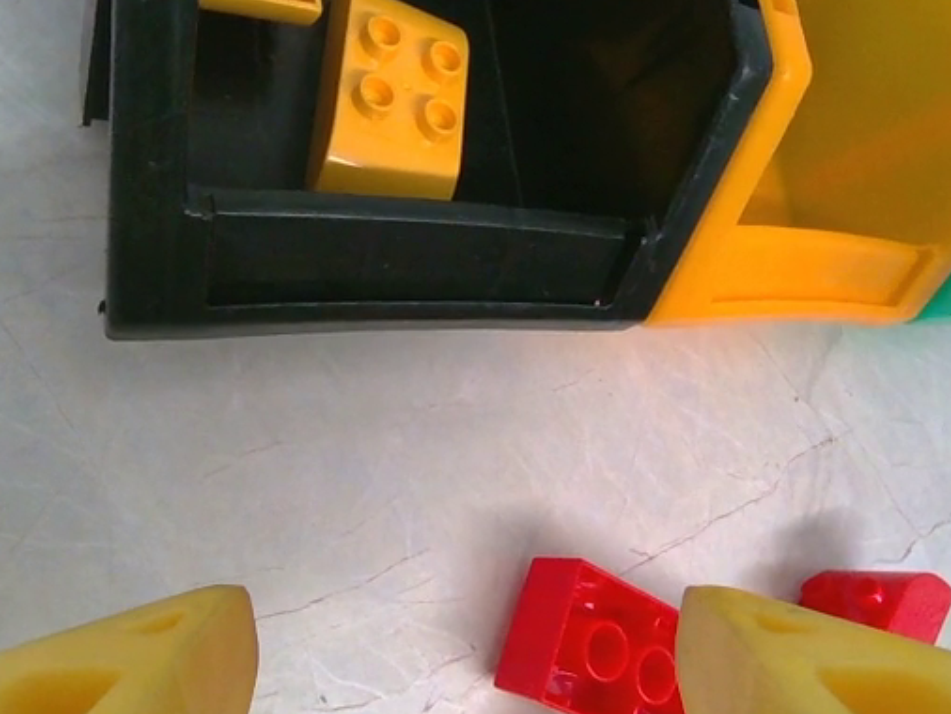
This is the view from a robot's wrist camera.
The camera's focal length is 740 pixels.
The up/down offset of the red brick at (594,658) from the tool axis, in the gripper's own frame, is sixty-two millimetres down.
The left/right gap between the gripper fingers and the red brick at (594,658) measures twenty-nine millimetres to the right.
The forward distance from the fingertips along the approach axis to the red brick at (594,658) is fifty millimetres.
